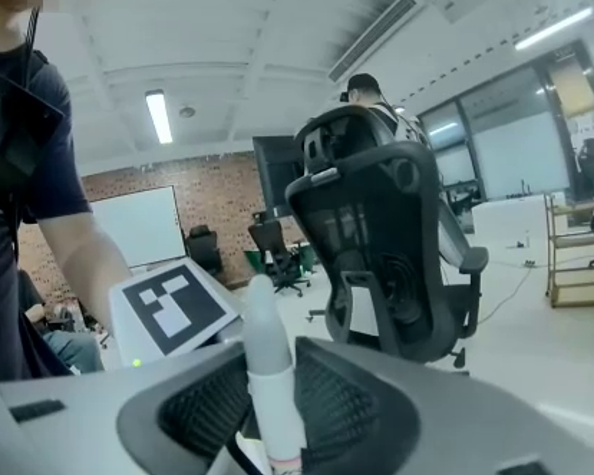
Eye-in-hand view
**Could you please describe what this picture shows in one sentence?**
A wide-angle view from a gripper holding a whitish, bottle-like object with a rounded tip, in a bright office-like room with black office chairs, a brick wall, a white board and people nearby.

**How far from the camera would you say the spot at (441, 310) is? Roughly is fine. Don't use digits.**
Fifty-six centimetres.

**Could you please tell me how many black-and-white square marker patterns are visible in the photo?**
There is one black-and-white square marker pattern visible.

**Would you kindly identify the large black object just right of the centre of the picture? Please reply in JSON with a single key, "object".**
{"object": "office chair"}

